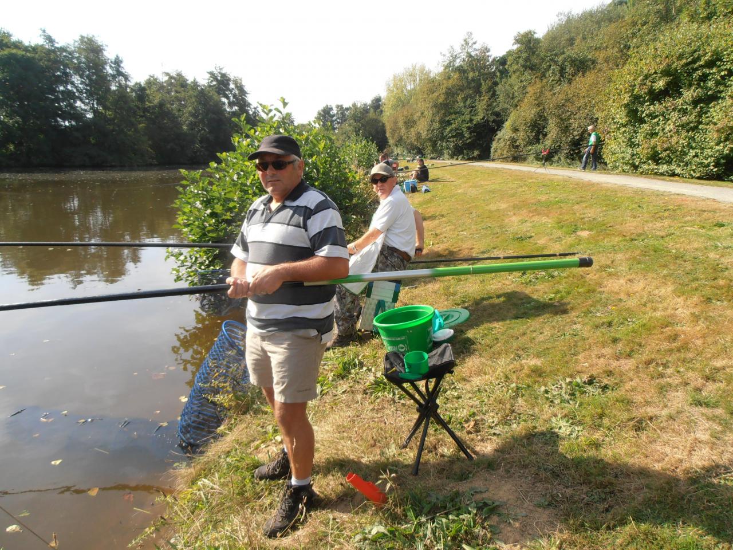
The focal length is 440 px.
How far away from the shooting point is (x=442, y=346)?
9.50 ft

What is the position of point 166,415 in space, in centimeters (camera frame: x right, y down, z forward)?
(-204, 143, 444)

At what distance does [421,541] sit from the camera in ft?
7.64

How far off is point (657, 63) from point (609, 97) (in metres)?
2.86

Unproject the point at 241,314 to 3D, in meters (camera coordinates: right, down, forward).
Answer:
(-1.99, 0.64, 6.98)

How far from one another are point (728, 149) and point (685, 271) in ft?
33.6

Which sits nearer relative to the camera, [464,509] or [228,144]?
[464,509]

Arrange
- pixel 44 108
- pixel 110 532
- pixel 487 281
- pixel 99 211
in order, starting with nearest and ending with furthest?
1. pixel 110 532
2. pixel 487 281
3. pixel 99 211
4. pixel 44 108

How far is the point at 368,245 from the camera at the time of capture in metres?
4.82

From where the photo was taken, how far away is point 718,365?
3.19 meters

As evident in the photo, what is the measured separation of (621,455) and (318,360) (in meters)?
1.92

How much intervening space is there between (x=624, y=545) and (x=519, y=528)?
48 cm

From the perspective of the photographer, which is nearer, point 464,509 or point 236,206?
point 464,509

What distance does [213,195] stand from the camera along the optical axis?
630 cm

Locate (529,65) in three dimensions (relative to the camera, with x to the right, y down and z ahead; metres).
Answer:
(13.29, -17.01, 35.47)

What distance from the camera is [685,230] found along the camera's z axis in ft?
20.3

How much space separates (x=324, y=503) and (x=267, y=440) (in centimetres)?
98

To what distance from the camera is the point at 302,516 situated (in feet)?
8.67

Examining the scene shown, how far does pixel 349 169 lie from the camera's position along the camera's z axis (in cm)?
992

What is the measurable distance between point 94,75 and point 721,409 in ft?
197

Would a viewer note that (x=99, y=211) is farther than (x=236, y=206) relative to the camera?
Yes

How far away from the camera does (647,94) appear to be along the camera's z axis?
14656mm

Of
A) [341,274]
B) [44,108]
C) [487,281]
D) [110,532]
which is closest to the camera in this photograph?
[341,274]
